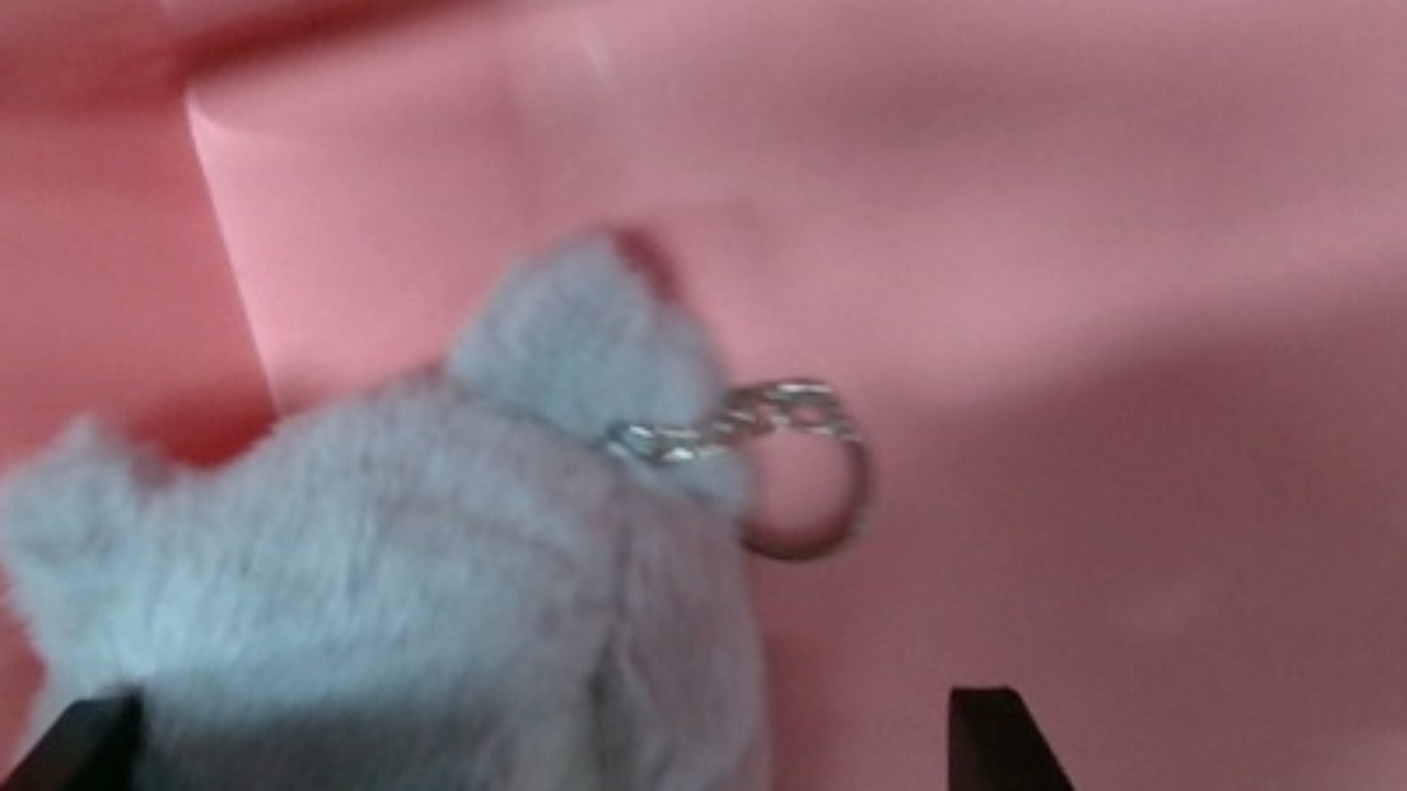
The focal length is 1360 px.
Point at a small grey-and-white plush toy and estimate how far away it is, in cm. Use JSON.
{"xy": [439, 652], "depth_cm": 14.3}
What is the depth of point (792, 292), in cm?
17.4
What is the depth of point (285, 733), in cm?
13.9
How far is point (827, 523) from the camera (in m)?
0.180
